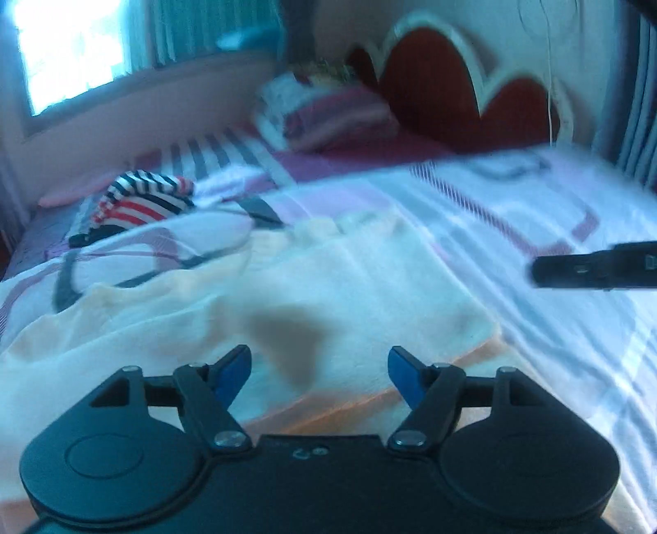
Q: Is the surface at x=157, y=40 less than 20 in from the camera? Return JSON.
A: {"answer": false}
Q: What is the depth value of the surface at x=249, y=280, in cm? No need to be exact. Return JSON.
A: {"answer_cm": 23}
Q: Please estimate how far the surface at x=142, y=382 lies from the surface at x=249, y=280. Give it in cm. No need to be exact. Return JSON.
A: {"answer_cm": 15}
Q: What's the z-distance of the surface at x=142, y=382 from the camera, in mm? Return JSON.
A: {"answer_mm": 82}
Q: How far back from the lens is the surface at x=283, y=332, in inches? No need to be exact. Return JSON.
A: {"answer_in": 8}
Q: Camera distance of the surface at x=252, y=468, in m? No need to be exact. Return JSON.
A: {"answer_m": 0.05}
